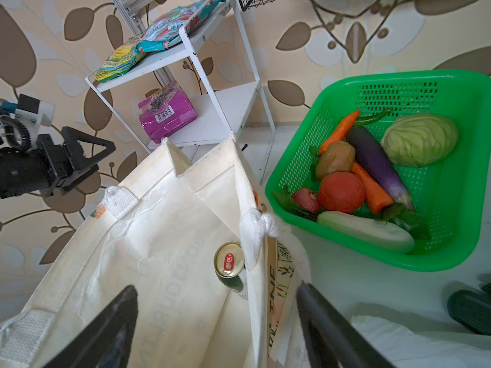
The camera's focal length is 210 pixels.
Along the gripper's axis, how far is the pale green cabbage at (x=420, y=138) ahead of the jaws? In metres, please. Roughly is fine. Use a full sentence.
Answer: The fingertips would draw even with the pale green cabbage at (x=420, y=138) after a forward move of 0.26 metres.
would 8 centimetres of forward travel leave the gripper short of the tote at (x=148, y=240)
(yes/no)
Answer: Yes.
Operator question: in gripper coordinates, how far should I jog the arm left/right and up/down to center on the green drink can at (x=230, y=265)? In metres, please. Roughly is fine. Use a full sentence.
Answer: To center the green drink can at (x=230, y=265) on the tool axis, the gripper moves 0.02 metres to the right and 0.16 metres down.
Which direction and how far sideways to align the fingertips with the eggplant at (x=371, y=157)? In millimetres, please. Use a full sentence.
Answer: The lateral shift required before the jaws line up with the eggplant at (x=371, y=157) is 295 millimetres to the right.
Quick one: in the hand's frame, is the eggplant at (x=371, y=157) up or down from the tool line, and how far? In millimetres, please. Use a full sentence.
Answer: For the arm to point straight at the eggplant at (x=371, y=157), its up/down shift in the gripper frame is 55 millimetres down.
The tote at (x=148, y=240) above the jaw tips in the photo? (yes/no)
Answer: Yes.
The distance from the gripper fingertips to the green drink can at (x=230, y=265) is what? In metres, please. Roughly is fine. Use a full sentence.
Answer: The gap from the gripper tips to the green drink can at (x=230, y=265) is around 0.23 metres.
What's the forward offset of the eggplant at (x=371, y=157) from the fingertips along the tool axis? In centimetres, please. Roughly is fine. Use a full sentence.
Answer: Ignoring sideways offset, the eggplant at (x=371, y=157) is ahead of the fingertips along the gripper's axis by 30 centimetres.
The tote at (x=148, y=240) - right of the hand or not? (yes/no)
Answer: No.
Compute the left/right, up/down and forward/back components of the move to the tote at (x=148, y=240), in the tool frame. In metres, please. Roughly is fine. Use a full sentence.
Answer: In the end effector's own frame, reaching the tote at (x=148, y=240) takes a move of 0.10 metres to the left, 0.12 metres down and 0.17 metres forward.
